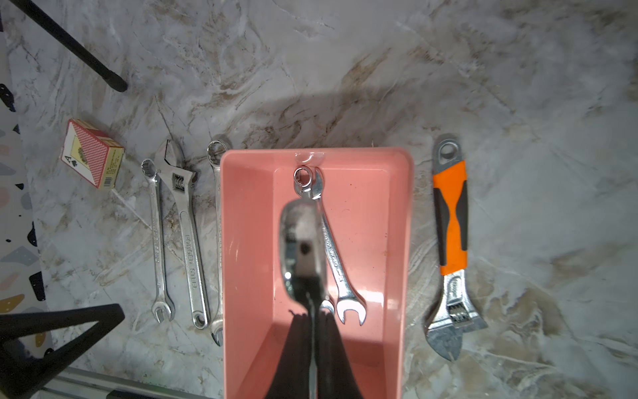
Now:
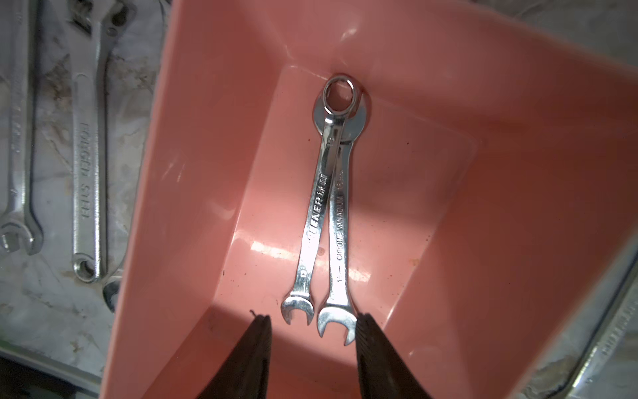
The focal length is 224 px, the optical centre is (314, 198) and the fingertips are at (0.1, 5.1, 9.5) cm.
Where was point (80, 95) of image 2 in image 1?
[183, 221]
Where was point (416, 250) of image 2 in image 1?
[382, 245]
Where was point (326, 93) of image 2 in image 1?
[296, 178]
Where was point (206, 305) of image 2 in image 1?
[270, 323]
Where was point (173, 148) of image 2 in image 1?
[232, 233]
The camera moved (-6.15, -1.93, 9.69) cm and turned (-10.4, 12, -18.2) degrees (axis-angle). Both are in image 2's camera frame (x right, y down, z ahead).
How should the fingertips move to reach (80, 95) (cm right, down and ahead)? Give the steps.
Match in image 1: (183, 221)
Lens distortion: small
Corrected for the turn = (183, 221) rotated by (10.4, -12, 18.2) degrees = (114, 123)
Parallax in x = 114 - 80 = 34 px
Pixels from centre = 114 - 314 = -200 px
Depth = (focal length · move right - pixels from centre · move ahead) / parallax = (224 · (-6.15) - (-200) · 9.69) / 34 = (-1377.6 - (-1938)) / 34 = 560.4 / 34 = 16.5 cm
Right of the camera ≈ -17.3 cm
Down from the camera ≈ -7.1 cm
From the fingertips = (right, down, depth) - fingertips = (-17.3, -7.1, 16.5) - (0.1, 5.1, 9.5) = (-17.4, -12.2, 7.0) cm
Would closing now pinch that exact spot? no
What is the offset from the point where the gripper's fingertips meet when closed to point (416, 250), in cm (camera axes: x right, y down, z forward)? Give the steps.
Match in image 1: (382, 245)
Lens distortion: small
Corrected for the turn = (382, 245) rotated by (10.4, -12, 18.2) degrees = (322, 214)
Parallax in x = 322 - 416 = -94 px
Pixels from centre = 322 - 314 = 8 px
Depth = (focal length · move right - pixels from centre · move ahead) / parallax = (224 · (-6.15) - 8 · 9.69) / (-94) = (-1377.6 - 77.52) / (-94) = -1455.12 / (-94) = 15.5 cm
Right of the camera ≈ 7.1 cm
Down from the camera ≈ 3.4 cm
From the fingertips = (right, down, depth) - fingertips = (7.1, 3.4, 15.5) - (0.1, 5.1, 9.5) = (7.0, -1.7, 6.0) cm
Would closing now pinch that exact spot? no
